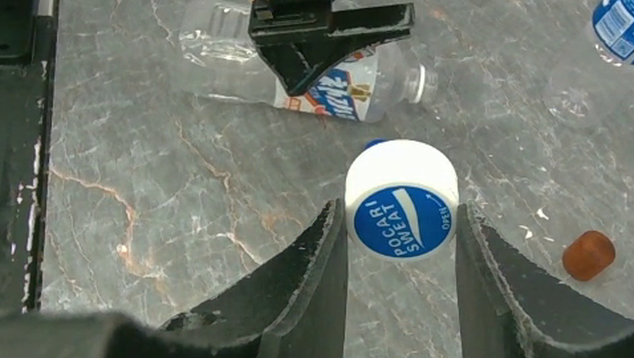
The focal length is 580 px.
Q: depth of the white cap seen at column 402, row 188
A rough figure will do.
A: 5 inches
Q: Could you tell me how far apart the white cap seen at column 402, row 188 and the point at column 142, row 305 really are? A rough figure will do.
A: 11 inches
Q: Give me the direct distance from the point at column 33, row 153 to the point at column 499, row 257. A rough figure will do.
A: 15 inches
Q: How far do you reckon the point at column 77, row 82 is from the point at column 183, row 295? A rough figure will do.
A: 7 inches
Q: Which one is deeper in the image, the point at column 77, row 82 or the point at column 142, row 305?
A: the point at column 77, row 82
Q: What's the camera's distance to the point at column 601, row 192? A rough figure will do.
A: 18 inches
